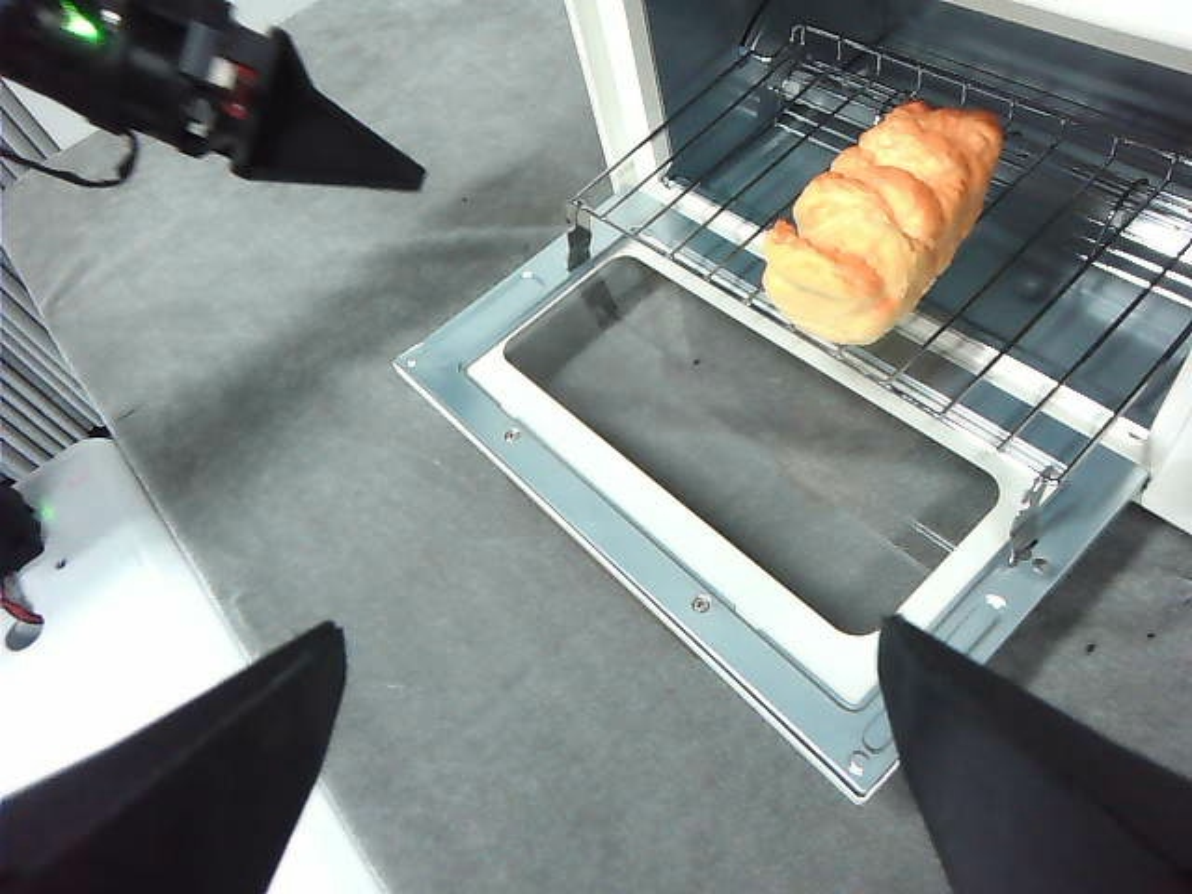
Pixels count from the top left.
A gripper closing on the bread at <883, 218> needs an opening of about 5.7 cm.
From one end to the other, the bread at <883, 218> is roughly 10.3 cm.
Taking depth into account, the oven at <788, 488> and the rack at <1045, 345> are 13.1 cm apart.
